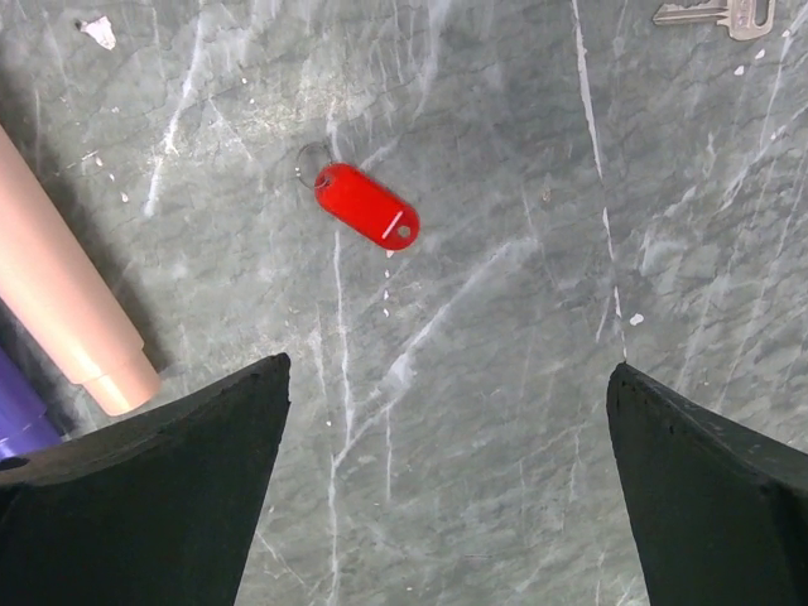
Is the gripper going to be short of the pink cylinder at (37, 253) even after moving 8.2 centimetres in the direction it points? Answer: No
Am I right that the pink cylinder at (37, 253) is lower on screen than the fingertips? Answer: No
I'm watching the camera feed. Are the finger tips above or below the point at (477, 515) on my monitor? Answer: Above
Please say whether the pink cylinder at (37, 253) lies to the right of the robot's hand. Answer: No
